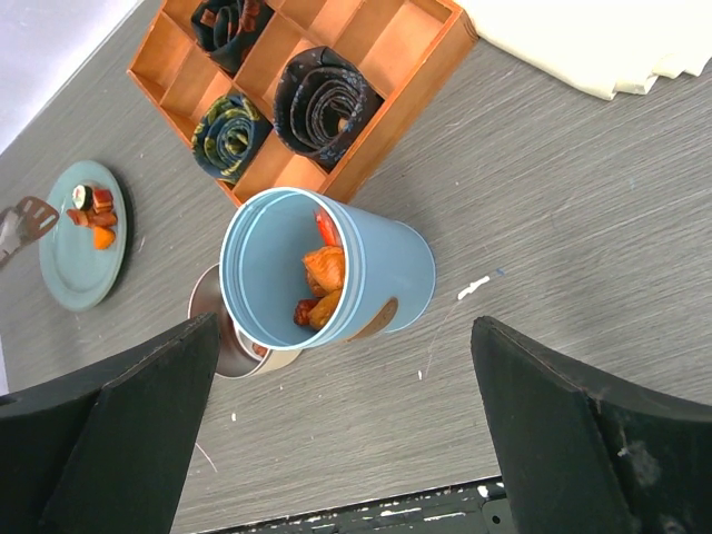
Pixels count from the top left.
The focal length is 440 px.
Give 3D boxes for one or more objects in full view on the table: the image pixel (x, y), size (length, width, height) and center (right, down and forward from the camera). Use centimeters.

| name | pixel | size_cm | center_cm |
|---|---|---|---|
| light blue plastic container | [261, 278] | [10.7, 10.4, 15.0] | [-0.9, 0.5, 34.7] |

